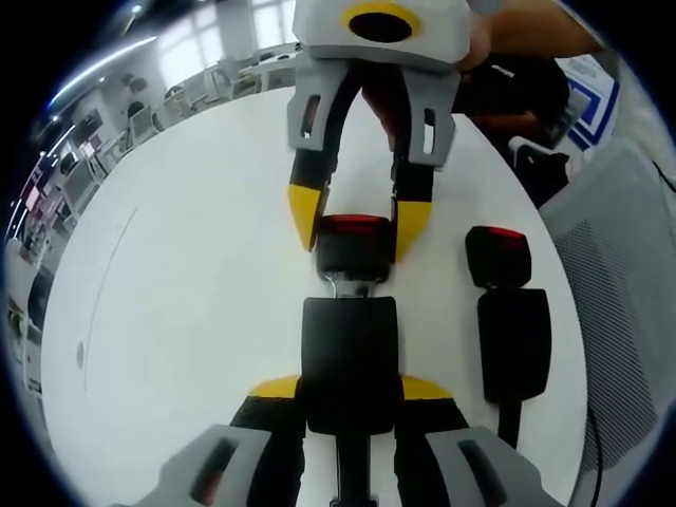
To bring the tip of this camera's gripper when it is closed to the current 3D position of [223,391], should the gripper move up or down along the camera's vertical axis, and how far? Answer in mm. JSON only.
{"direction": "down", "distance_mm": 24}

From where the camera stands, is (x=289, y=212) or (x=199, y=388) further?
(x=289, y=212)

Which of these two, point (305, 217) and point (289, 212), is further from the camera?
point (289, 212)

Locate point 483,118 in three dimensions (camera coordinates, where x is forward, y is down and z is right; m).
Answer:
(0.565, -0.544, 0.495)

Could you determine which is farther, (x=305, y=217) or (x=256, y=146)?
(x=256, y=146)

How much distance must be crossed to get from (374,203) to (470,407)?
0.585 feet

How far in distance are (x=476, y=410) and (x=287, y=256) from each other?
0.177m

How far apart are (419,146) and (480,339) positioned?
126 millimetres

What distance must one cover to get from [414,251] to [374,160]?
0.403ft

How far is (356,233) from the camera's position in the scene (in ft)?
0.469

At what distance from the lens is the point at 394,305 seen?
0.361 feet

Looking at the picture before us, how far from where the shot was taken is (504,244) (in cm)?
13.2

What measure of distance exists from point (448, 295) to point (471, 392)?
72mm

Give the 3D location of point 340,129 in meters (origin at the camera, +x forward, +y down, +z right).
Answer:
(0.124, -0.090, -0.004)

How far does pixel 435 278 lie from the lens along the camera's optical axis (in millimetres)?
155

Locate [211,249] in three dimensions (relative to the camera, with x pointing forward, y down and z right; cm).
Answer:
(17.4, -1.7, -12.0)

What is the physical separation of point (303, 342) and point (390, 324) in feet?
0.141

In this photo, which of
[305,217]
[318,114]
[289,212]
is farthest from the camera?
[289,212]

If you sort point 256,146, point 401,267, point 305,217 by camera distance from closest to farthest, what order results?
1. point 305,217
2. point 401,267
3. point 256,146

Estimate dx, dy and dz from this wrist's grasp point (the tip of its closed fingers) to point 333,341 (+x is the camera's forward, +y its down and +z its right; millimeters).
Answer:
(-13, -24, -10)

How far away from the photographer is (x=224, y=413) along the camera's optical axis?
0.111 m

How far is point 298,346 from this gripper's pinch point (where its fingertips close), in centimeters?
4.1

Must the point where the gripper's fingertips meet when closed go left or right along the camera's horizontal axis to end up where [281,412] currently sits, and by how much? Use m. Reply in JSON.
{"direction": "left", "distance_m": 0.029}

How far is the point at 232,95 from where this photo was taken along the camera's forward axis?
143.9cm

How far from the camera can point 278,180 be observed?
8.39 inches

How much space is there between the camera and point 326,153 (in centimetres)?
12.2

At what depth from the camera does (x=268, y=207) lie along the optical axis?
19.4cm
